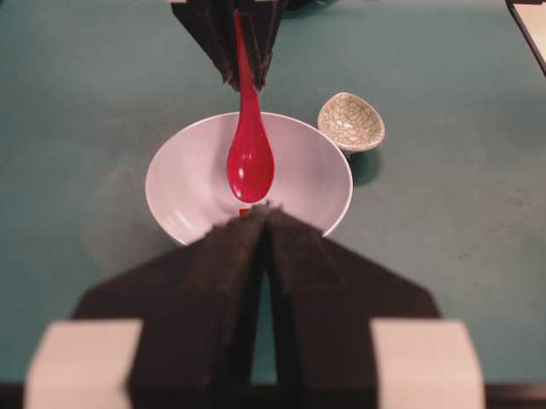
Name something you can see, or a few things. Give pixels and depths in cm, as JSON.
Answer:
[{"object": "bowl", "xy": [185, 178], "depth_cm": 43.1}, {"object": "dish", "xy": [351, 121], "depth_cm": 51.1}]

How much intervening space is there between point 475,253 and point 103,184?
0.313 meters

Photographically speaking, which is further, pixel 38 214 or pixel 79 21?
pixel 79 21

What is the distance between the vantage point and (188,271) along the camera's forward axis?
77 millimetres

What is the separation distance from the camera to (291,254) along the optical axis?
85 mm

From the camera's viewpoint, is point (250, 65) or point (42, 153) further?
point (42, 153)

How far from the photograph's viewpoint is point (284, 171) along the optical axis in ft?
1.493

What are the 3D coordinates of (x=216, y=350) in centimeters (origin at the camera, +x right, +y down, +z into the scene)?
(-0.6, 1.6, 6.1)

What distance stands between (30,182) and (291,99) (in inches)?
10.18

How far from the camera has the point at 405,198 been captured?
0.467 meters

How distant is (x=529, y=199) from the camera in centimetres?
47.1

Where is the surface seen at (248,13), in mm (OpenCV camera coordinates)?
(-11, -89, 254)

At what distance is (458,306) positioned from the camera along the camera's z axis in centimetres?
39.8

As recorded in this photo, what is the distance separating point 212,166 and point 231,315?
0.381 metres

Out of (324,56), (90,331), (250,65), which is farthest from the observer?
(324,56)

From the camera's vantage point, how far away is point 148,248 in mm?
429

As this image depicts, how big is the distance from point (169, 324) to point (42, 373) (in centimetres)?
1.4

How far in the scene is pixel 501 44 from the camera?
2.050 feet
